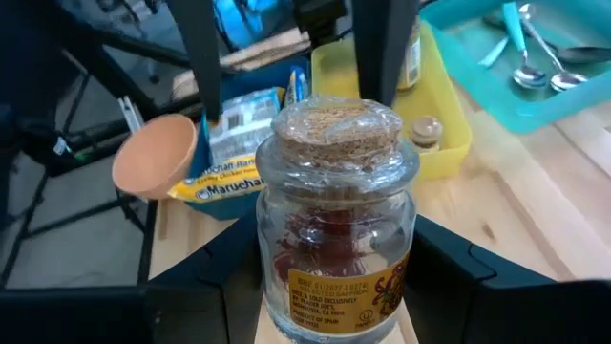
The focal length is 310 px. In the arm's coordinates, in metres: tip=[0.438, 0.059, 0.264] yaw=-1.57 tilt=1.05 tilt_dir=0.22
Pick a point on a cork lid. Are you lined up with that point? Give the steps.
Cork lid: pixel (336, 129)
Spot straight below the gripper: (334, 222)
Offset right in the picture ~ 0.015 m
Offset up in the picture ~ -0.006 m, ignoring height (the point only appears above the landing spot because of the viewpoint)
Picture right, in the arm's axes = (cos(yaw), sin(yaw)) = (cos(-1.57), sin(-1.57)) = (0.001, -1.000)
Picture up, in the arm's axes = (-sin(yaw), cos(yaw)) = (1.000, 0.001)
Move = offset right * picture right + offset up * picture up = 0.015 * (0.001, -1.000) + (-0.006) * (1.000, 0.001) = (-0.006, -0.015) m
New position = tip + move = (0.438, 0.059) + (-0.006, -0.015) = (0.432, 0.044) m
Distance to move = sqrt((-0.006)**2 + (-0.015)**2) = 0.016 m
Lined up (within 0.02 m)? 0.016 < 0.02, so yes
